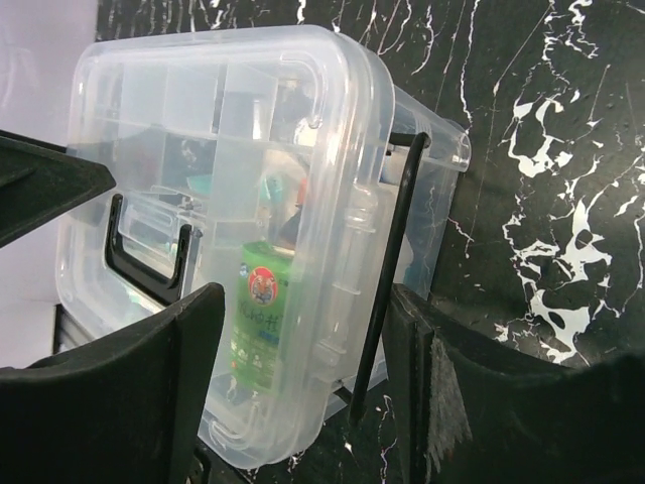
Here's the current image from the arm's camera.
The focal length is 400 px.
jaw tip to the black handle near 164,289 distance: 3 in
